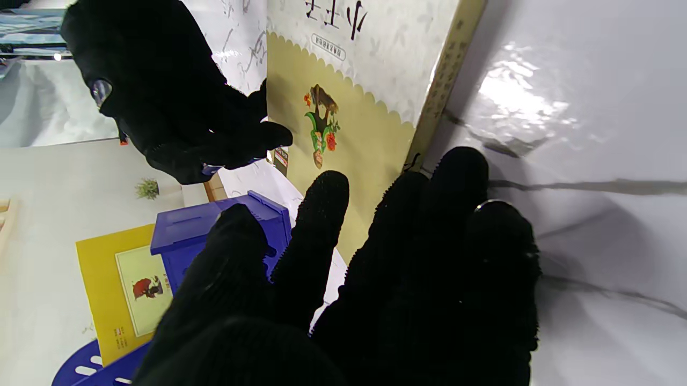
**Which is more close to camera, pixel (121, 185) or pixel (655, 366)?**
pixel (655, 366)

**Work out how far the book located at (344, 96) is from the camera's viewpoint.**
approximately 6 inches

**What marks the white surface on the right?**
grey marble-like veins

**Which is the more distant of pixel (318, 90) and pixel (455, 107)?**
pixel (318, 90)

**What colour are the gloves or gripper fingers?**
They are black.

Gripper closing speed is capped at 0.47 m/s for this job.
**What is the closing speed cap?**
0.47 m/s

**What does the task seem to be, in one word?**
Grasping

